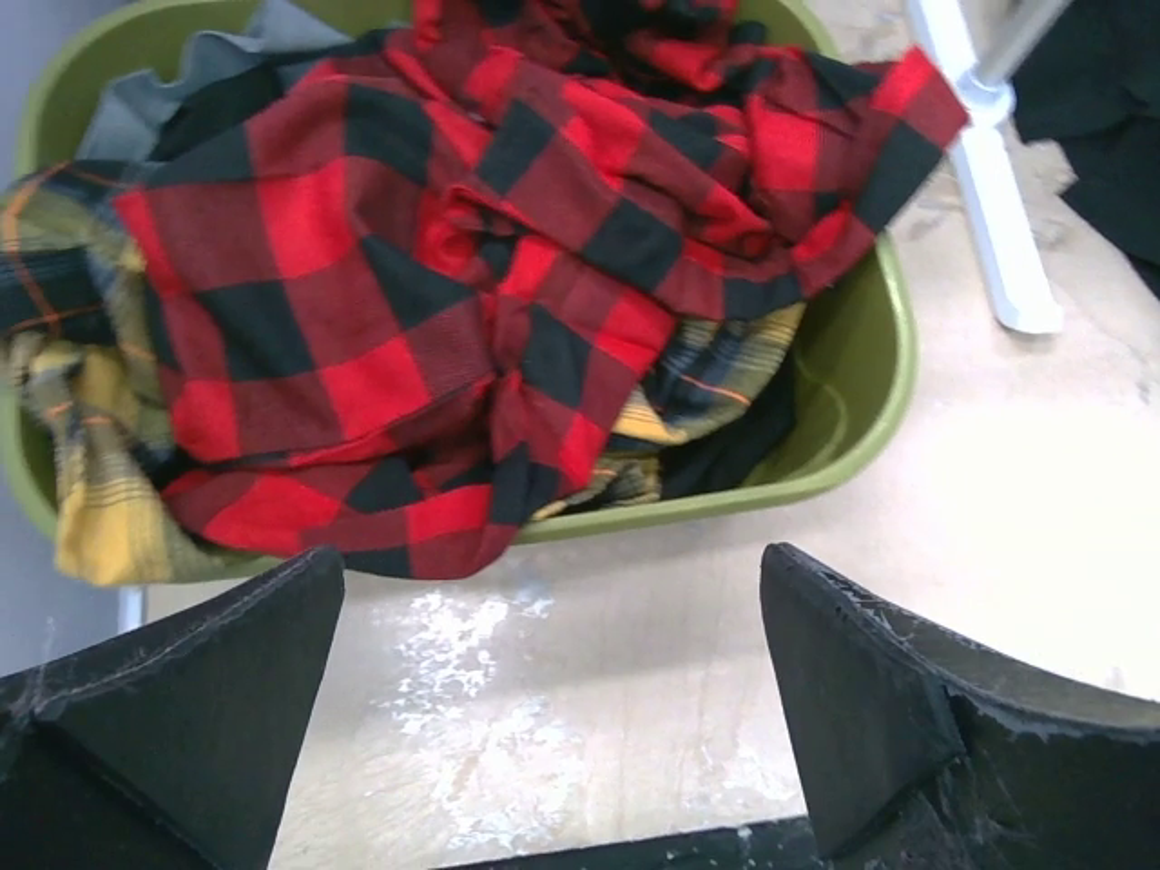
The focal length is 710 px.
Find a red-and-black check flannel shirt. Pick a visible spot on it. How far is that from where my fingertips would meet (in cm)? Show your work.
Where the fingertips would meet: at (550, 560), depth: about 14.8 cm
Red-and-black check flannel shirt: at (421, 272), depth: about 27.5 cm
Forward = object depth - fingertip depth = 27.5 - 14.8 = 12.7 cm
Right of the fingertips: about -5.7 cm
Down from the fingertips: about -9.1 cm
Total distance = sqrt(forward^2 + right^2 + down^2) = sqrt(12.7^2 + (-5.7)^2 + (-9.1)^2) = 16.6 cm
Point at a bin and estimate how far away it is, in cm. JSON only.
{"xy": [856, 357], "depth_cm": 33.9}
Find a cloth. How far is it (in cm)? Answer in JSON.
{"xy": [78, 361], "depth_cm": 27.3}
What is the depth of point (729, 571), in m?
0.442
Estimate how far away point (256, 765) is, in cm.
10.8
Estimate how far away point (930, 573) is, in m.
0.448
